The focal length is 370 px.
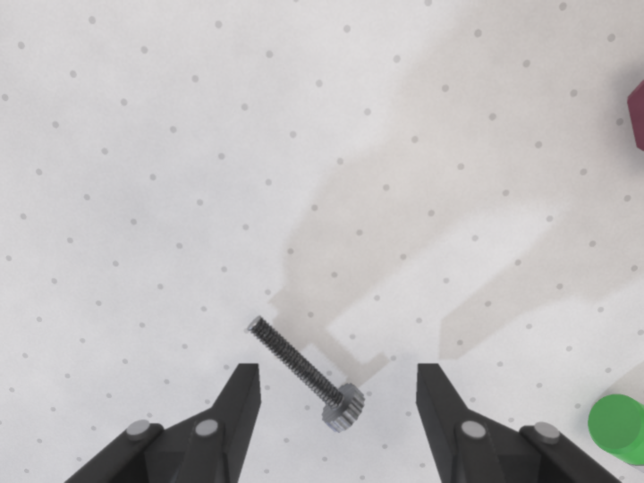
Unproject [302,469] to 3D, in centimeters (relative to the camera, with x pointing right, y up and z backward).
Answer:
(-0.7, -8.1, -13.1)

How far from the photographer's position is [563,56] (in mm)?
97

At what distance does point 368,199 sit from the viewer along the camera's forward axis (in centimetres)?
10.7

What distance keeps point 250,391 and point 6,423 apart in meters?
0.10

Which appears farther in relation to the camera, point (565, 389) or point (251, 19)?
point (565, 389)

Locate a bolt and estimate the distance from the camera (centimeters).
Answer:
(337, 402), 11.3 centimeters

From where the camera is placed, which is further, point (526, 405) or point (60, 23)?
point (526, 405)

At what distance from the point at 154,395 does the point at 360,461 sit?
2.95 inches

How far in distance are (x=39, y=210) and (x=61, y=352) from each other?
4.8 cm

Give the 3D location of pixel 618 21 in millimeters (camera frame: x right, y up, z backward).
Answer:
(76, 56, -94)

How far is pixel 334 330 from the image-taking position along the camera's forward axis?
118 millimetres

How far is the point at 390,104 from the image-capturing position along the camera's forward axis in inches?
3.98

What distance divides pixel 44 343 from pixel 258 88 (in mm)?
109

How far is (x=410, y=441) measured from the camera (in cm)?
12.7

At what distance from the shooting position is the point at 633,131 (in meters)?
0.10

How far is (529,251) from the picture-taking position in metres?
0.11

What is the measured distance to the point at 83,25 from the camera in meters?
0.10

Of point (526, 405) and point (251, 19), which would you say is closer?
point (251, 19)
